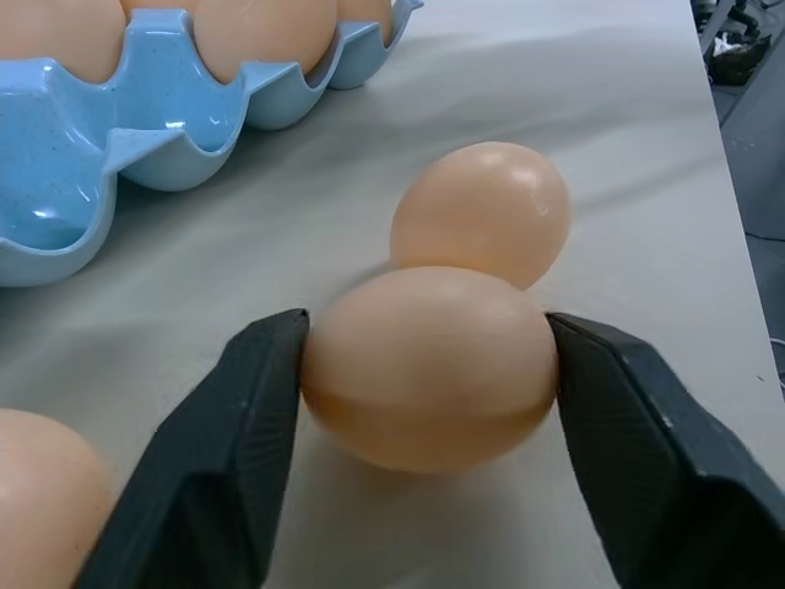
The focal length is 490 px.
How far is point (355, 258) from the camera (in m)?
0.14
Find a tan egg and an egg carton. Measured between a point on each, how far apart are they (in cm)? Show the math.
Tan egg: pixel (486, 211), depth ≈ 10.9 cm
Egg carton: pixel (135, 141), depth ≈ 12.3 cm
Gap across the image ≈ 8.9 cm
Depth gap = 12.3 − 10.9 = 1.4 cm
Straight-line distance = √(gap across the image² + depth gap²) = √(8.9² + 1.4²) = 9.0 cm
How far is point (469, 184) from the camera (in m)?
0.11
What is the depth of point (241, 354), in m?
0.08
